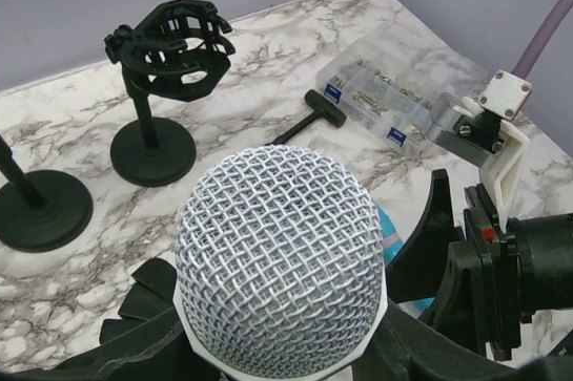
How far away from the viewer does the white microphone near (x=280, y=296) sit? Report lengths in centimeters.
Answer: approximately 8.0 cm
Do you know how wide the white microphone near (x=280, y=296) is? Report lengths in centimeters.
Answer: approximately 5.1 cm
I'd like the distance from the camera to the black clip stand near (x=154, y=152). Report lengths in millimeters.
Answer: approximately 541 mm
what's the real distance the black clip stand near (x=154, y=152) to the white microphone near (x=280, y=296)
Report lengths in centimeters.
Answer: approximately 51.6 cm
